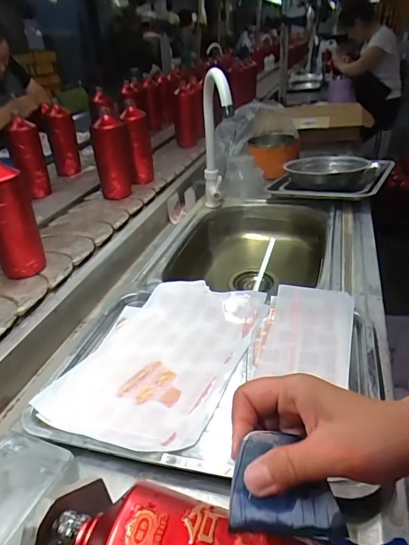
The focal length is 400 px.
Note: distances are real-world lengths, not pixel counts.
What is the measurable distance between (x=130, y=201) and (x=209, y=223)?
199 mm

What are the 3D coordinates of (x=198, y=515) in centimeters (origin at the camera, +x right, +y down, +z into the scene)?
(-0.3, 14.0, 22.9)

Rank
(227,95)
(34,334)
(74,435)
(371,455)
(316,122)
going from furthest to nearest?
(316,122), (227,95), (34,334), (74,435), (371,455)

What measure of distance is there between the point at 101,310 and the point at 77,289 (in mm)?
64

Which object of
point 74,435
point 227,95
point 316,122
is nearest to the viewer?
point 74,435

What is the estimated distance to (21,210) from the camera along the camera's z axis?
0.67 m

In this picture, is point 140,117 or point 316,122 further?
point 316,122

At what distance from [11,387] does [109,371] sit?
13.3 cm

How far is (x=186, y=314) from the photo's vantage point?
23.63 inches

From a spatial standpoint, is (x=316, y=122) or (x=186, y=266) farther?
(x=316, y=122)

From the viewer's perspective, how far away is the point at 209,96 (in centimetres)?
78.2

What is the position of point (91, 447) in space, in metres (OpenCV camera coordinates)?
(-0.116, 0.180, 0.411)

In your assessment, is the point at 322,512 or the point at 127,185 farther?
the point at 127,185

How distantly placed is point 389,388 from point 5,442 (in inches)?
16.14

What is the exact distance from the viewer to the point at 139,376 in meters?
0.50

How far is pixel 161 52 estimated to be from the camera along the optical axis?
199.7cm

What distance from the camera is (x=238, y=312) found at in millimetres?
586

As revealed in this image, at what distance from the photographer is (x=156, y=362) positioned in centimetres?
52.3

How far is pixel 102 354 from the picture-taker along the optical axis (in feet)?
1.79

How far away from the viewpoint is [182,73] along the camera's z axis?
1854mm

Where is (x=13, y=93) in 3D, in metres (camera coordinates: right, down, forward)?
(-0.798, -0.748, 1.672)

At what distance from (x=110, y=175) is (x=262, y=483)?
2.848 feet

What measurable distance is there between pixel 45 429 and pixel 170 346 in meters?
0.18
